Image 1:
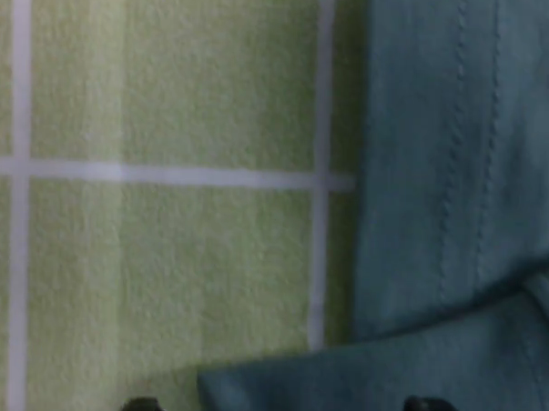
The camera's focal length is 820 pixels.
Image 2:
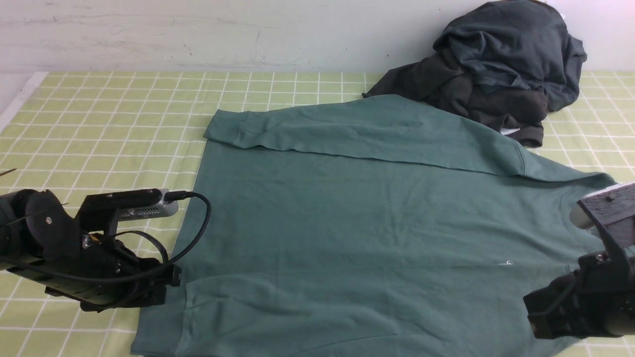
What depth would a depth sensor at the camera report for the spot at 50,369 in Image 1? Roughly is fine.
Approximately 13 centimeters.
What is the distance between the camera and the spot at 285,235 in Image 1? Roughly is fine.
Approximately 14 centimeters.
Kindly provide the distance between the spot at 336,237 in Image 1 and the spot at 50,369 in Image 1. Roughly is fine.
Approximately 5 centimeters.
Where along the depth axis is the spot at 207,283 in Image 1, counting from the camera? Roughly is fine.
Approximately 13 centimeters.
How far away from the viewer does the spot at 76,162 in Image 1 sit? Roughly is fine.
Approximately 13 centimeters.
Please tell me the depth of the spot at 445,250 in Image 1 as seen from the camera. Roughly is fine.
Approximately 14 centimeters.
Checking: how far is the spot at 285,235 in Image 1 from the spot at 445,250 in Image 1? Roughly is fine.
Approximately 3 centimeters.
